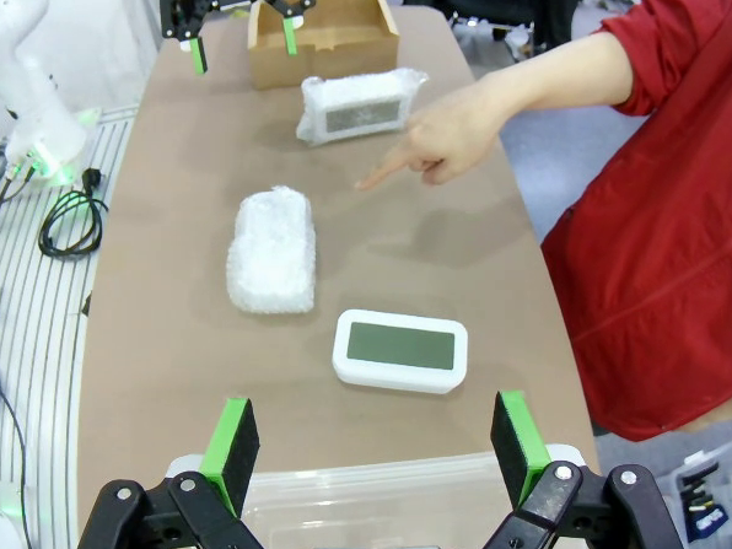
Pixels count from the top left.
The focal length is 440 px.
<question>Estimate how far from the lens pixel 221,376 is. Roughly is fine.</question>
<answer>It's 47 cm away.</answer>
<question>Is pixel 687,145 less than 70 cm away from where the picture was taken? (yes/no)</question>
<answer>Yes.</answer>
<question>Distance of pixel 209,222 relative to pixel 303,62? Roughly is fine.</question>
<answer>Just about 31 cm.</answer>
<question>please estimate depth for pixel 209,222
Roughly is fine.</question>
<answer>Somewhere near 57 cm.</answer>
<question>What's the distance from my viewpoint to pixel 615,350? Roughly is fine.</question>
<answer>I'd estimate 53 cm.</answer>
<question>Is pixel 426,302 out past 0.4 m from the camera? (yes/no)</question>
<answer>Yes.</answer>
